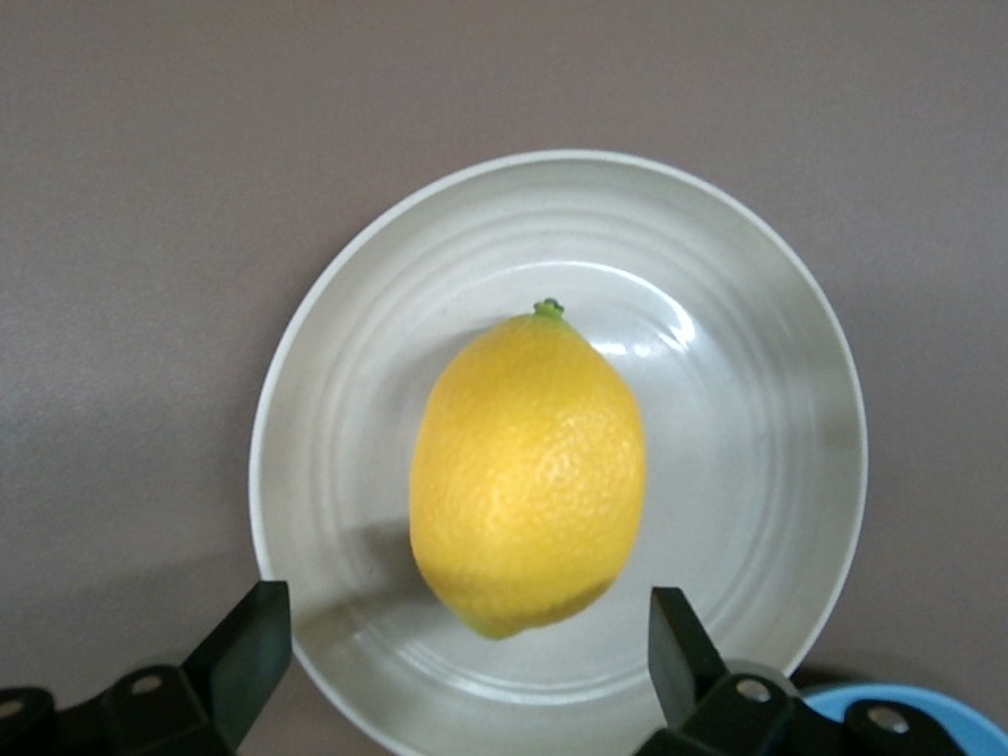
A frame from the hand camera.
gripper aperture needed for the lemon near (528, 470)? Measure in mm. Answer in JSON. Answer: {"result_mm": 72}
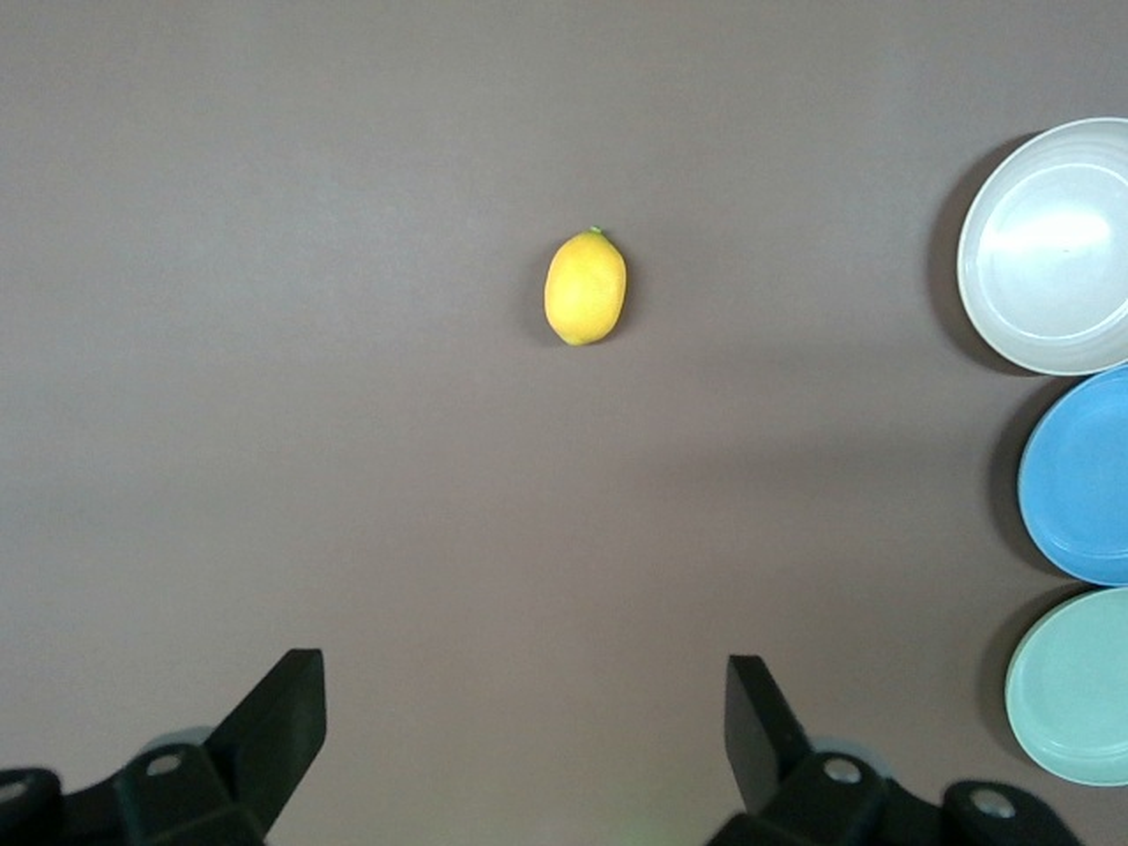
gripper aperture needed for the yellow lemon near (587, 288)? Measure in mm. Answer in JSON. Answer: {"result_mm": 64}
